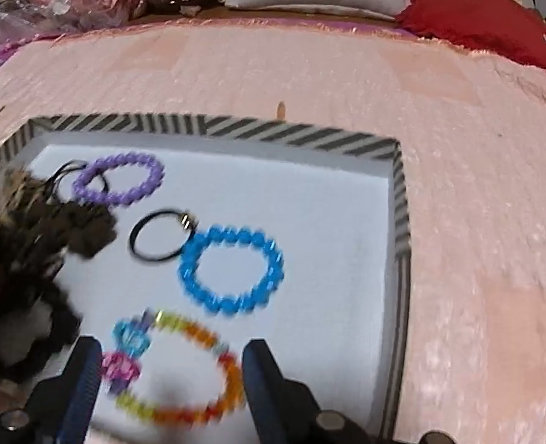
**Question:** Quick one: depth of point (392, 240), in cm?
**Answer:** about 22.6 cm

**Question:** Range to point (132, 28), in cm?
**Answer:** about 57.6 cm

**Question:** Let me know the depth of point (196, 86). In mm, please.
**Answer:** about 403 mm

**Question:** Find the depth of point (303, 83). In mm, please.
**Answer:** about 400 mm

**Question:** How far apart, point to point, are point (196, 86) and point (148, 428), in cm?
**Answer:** about 35.5 cm

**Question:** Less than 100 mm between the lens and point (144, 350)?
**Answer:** nope

